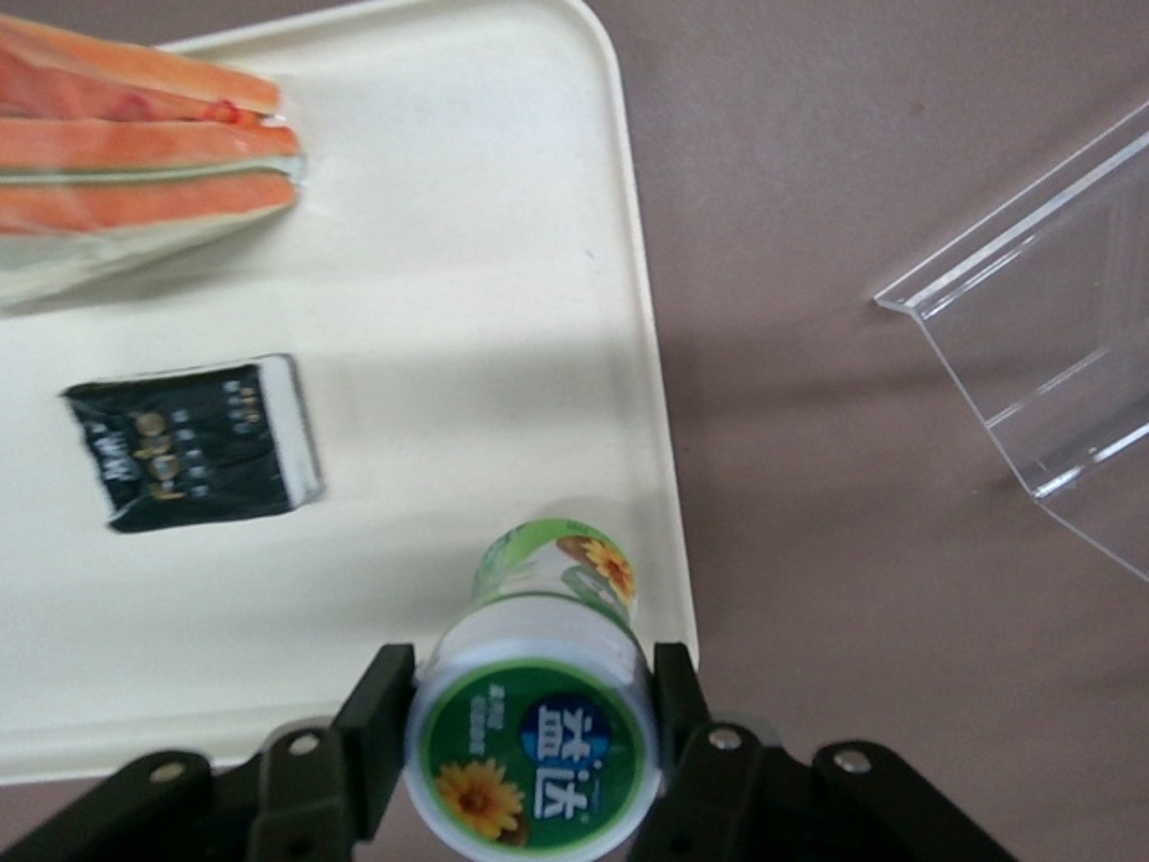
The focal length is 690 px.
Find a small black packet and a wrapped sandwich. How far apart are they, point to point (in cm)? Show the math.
Small black packet: pixel (189, 446), depth ~ 23.3 cm
Wrapped sandwich: pixel (128, 171), depth ~ 18.5 cm
Gap across the image ~ 7.6 cm
Depth gap = 23.3 - 18.5 = 4.8 cm
Straight-line distance = sqrt(gap across the image**2 + depth gap**2) = sqrt(7.6**2 + 4.8**2) = 9.0 cm
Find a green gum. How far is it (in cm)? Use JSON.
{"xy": [532, 719], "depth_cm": 13.9}
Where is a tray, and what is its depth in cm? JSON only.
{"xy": [449, 360], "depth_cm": 25.0}
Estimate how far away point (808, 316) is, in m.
0.238
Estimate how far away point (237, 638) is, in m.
0.286
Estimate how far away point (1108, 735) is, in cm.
26.7
